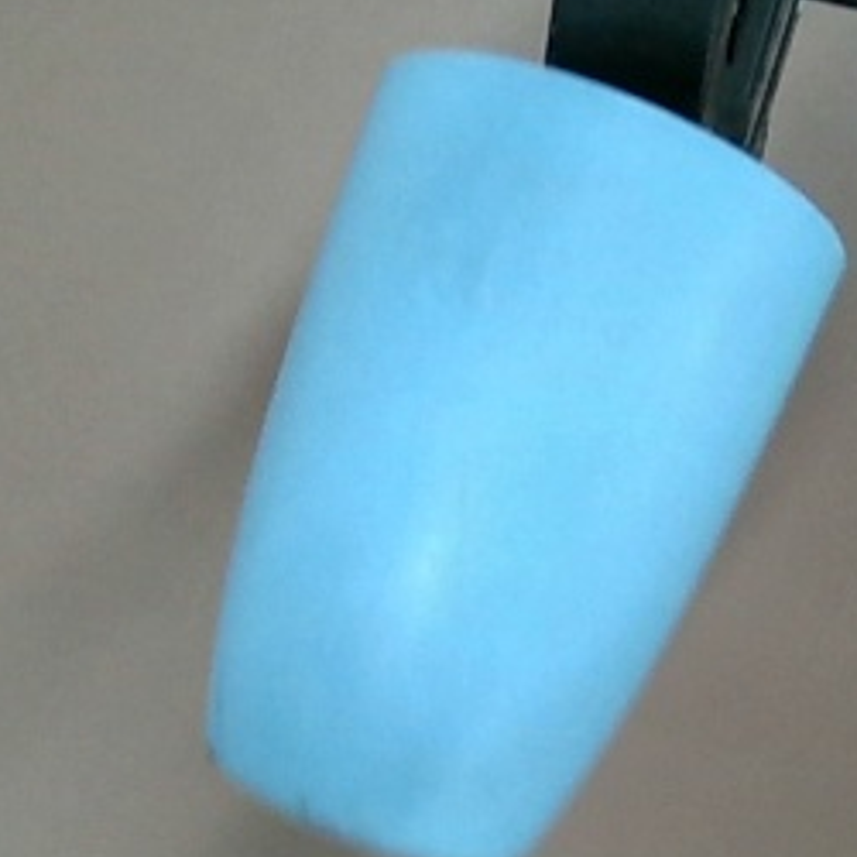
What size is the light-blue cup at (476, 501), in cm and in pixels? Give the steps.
Real size ≈ 12.3 cm
Opposite edges: (337, 836), (642, 105)
Size in pixels = √((642 − 337)² + (836 − 105)²) = 792 px
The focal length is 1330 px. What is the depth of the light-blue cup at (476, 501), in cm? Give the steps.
Distance from the camera = focal length × real size ÷ size in pixels = 1330 × 12.3 ÷ 792 = 20.7 cm
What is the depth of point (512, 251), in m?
0.209
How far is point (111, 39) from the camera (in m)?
0.554
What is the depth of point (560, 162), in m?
0.209
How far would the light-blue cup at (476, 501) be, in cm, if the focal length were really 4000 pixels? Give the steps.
Distance from the camera = focal length × real size ÷ size in pixels = 4000 × 12.3 ÷ 792 = 62.1 cm
